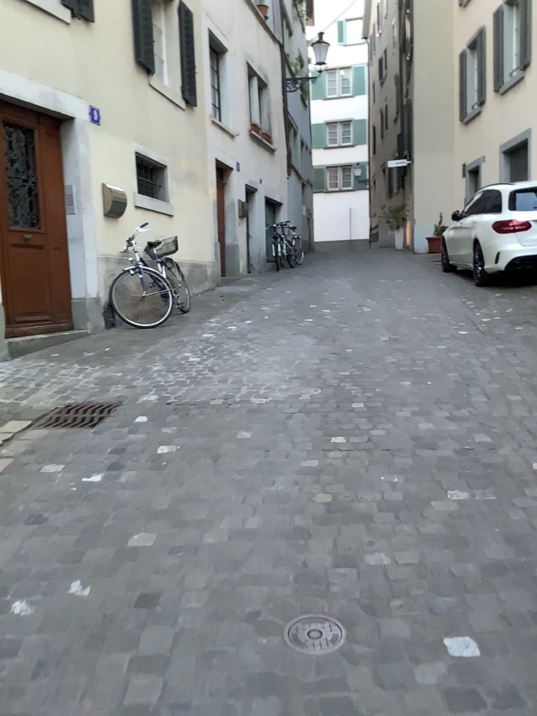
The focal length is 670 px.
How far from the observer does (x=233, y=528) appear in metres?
2.66

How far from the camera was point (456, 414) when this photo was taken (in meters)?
3.86

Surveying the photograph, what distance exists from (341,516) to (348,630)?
73 centimetres

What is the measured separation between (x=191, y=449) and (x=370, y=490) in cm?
102

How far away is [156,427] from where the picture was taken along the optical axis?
388 cm

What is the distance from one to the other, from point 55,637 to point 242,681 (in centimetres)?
63

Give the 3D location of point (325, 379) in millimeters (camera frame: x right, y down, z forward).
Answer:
(397, 149, 4703)

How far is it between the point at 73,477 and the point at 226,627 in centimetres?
142

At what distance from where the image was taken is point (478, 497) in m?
2.80

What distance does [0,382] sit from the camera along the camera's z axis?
4.86 metres

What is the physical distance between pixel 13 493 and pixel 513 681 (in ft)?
7.32

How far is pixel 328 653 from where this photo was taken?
1.92 metres

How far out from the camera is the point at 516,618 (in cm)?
200

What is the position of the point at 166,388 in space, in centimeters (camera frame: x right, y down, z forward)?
(-71, 21, 466)

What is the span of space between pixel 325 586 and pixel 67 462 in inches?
66.5

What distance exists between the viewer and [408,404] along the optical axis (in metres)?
4.08

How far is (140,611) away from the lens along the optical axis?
216cm

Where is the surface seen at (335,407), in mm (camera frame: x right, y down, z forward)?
(401, 302, 4076)
